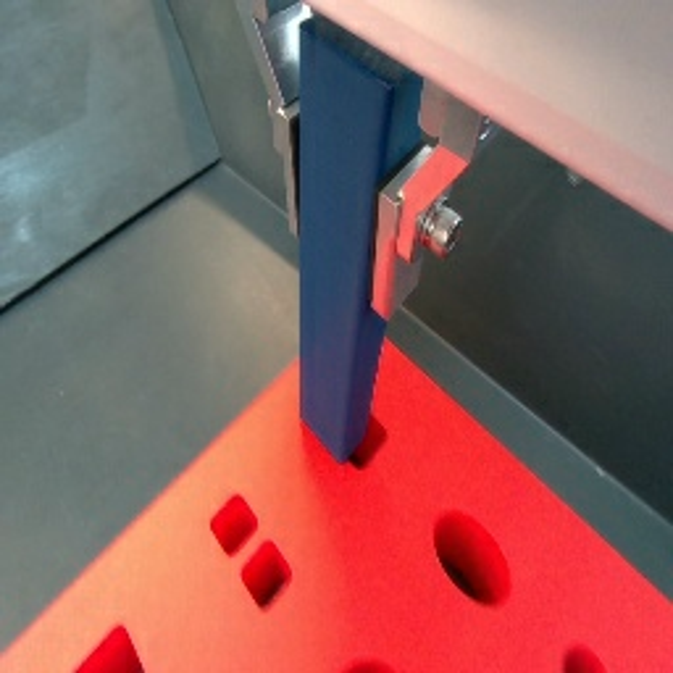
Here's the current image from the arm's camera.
> Depth to point (43, 442), please. Report lengths in inches. Return JSON.
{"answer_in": 10.9}
> So how far away from us is point (343, 48) in this picture? Report lengths in inches. Return JSON.
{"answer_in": 4.1}
> Looking at this photo, is point (340, 382) or point (109, 198) farther from where the picture was taken? Return JSON.
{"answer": "point (109, 198)"}
